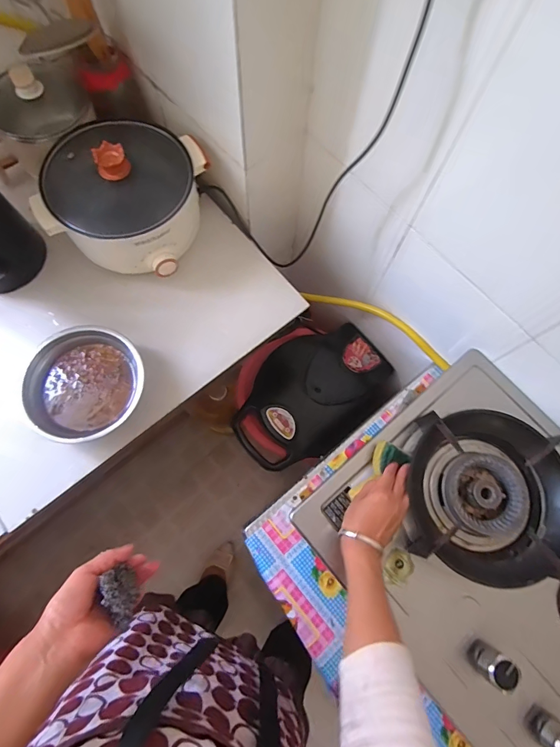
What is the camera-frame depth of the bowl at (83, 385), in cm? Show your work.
Edge pixels: (22, 385), (144, 385)
True size across the view ≈ 19.7 cm
Apparent size = 144 − 22 = 122 px
Focal length ≈ 390 px
Distance from the camera = focal length × true size ÷ apparent size = 390 × 19.7 ÷ 122 = 63.0 cm
